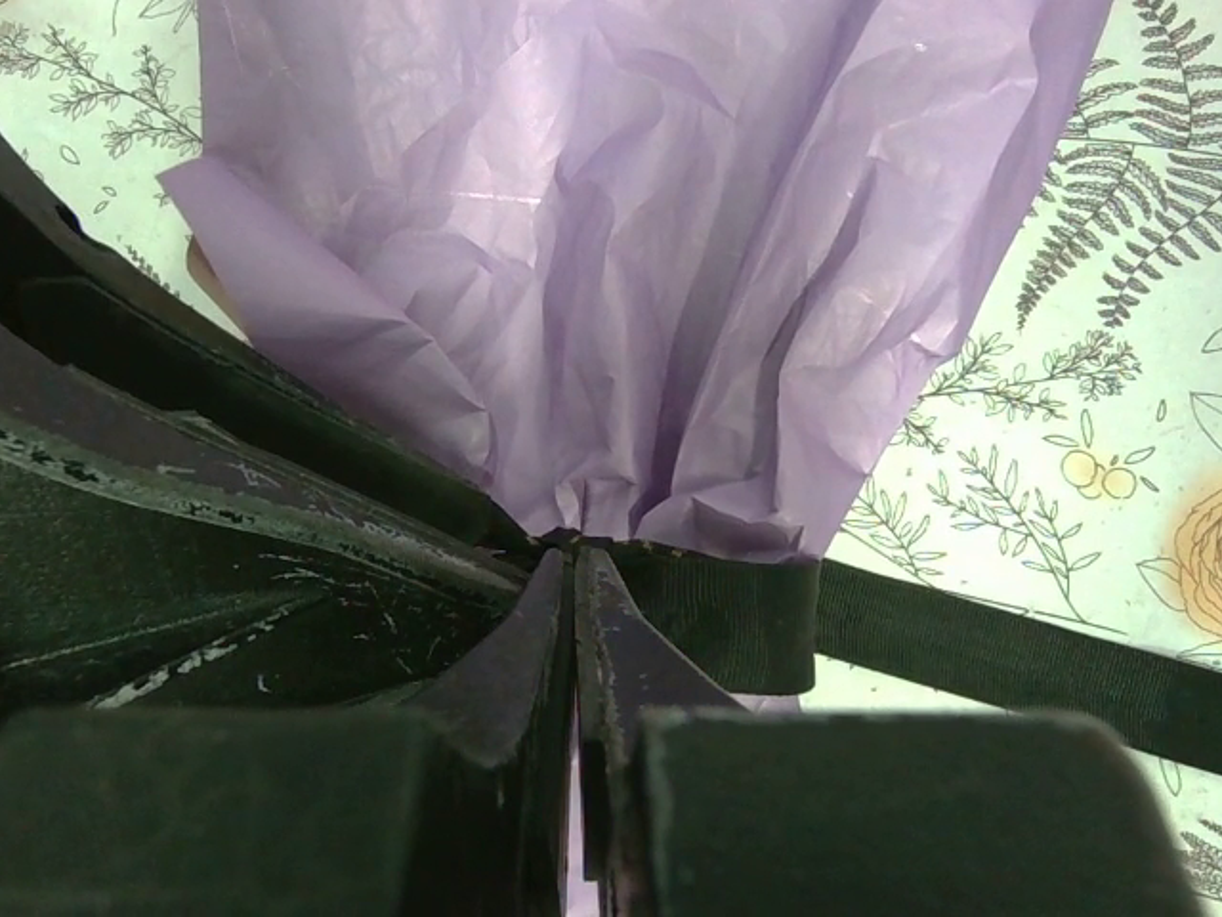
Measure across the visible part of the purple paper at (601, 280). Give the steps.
True size ≈ 16.7 cm
Endpoints: (220, 280), (990, 280)
Size in the image = 990 - 220 = 770 px
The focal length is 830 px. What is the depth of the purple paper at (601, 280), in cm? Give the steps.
Depth = focal length × true size / size in the image = 830 × 16.7 / 770 = 18.0 cm
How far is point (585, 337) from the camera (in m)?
0.185
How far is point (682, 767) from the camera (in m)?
0.033
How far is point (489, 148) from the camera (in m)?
0.200
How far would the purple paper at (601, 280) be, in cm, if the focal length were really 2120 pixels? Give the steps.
Depth = focal length × true size / size in the image = 2120 × 16.7 / 770 = 46.0 cm
